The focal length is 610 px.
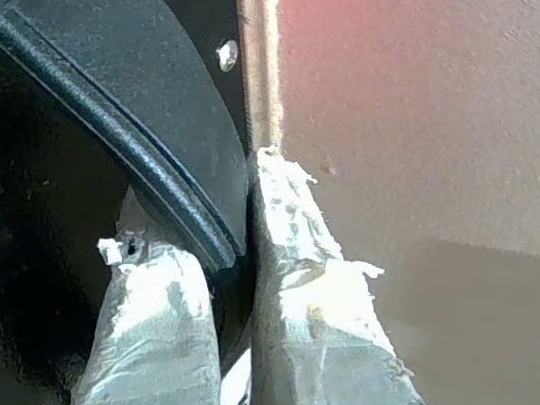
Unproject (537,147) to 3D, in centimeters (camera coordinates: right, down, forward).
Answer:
(14.4, -3.0, 36.1)

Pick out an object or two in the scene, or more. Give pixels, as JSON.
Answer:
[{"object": "ribbed black handle", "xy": [92, 54]}]

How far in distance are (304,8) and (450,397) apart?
319mm

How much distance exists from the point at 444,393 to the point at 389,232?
15.1 centimetres

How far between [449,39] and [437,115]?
0.047 m

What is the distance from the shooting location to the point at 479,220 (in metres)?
0.403

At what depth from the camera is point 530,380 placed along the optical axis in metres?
0.453

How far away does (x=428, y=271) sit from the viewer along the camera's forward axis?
1.455ft

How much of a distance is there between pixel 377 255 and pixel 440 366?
105 mm

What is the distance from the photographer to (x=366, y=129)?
0.404m

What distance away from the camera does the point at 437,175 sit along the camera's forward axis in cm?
39.9

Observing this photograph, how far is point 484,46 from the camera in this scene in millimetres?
344

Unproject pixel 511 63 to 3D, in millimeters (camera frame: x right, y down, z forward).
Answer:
(124, -73, 343)

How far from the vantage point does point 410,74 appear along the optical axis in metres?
0.371

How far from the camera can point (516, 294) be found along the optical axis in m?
0.420
